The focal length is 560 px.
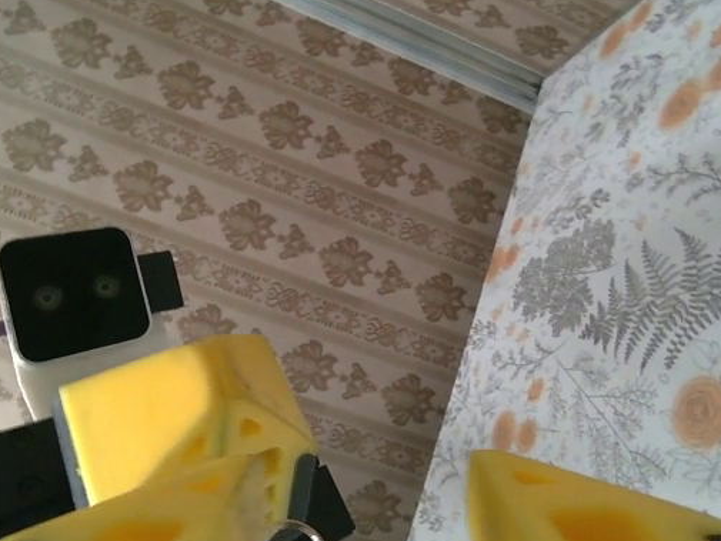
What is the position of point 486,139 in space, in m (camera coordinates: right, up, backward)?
(0.177, 0.185, -0.784)

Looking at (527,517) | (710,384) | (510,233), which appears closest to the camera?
(527,517)

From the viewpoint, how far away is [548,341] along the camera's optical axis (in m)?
0.482

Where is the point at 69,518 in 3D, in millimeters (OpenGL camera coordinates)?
(-37, -32, -70)

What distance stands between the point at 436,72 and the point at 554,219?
0.333 m

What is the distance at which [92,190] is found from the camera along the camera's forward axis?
678 millimetres

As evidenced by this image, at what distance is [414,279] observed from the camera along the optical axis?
0.745 metres

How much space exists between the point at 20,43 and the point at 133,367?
29.19 inches

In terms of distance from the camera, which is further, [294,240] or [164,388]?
[294,240]

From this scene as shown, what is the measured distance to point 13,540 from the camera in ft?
0.217

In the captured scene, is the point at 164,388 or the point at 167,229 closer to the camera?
the point at 164,388

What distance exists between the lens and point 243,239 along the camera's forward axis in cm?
70.7

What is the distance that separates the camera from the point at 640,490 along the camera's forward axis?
0.326 m

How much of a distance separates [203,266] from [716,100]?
0.553 meters

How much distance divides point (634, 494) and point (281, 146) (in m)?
0.697

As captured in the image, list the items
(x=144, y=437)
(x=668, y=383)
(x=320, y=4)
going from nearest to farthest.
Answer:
(x=144, y=437)
(x=668, y=383)
(x=320, y=4)

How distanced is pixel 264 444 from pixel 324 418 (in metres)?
0.602

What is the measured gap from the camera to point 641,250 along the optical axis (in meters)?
0.403

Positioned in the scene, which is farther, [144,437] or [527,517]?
[144,437]

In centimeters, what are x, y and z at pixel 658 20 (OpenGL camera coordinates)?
(26.6, 22.3, -49.1)

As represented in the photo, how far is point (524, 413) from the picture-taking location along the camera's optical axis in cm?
47.8

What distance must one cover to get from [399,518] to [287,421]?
2.137ft

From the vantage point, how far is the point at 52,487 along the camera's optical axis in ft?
0.506
